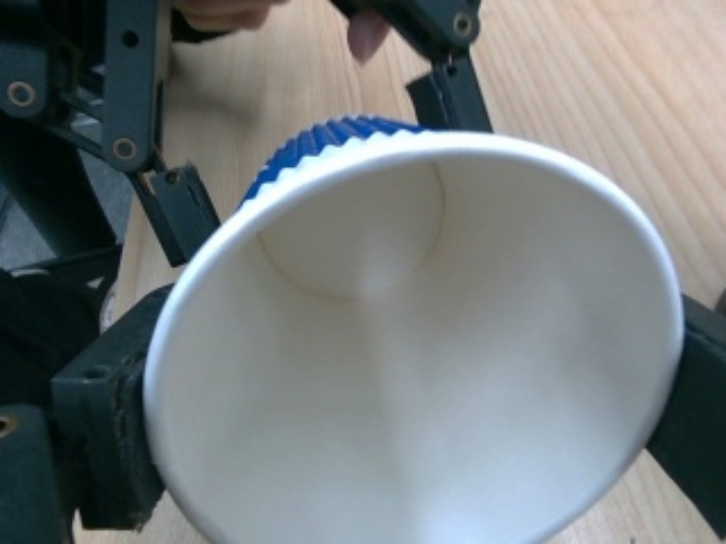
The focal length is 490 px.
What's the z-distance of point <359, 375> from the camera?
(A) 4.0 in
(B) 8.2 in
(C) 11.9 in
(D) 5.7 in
A
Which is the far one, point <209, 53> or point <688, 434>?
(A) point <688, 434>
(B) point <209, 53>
B
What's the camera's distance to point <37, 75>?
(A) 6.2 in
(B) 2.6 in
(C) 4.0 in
C
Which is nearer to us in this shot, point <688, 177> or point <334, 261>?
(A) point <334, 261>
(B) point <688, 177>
A
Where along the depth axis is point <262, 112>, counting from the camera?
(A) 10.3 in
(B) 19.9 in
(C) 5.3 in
A
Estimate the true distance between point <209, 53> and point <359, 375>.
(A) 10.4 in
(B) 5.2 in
A
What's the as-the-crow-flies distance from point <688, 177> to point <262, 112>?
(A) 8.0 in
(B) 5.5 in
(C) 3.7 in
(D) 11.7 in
A
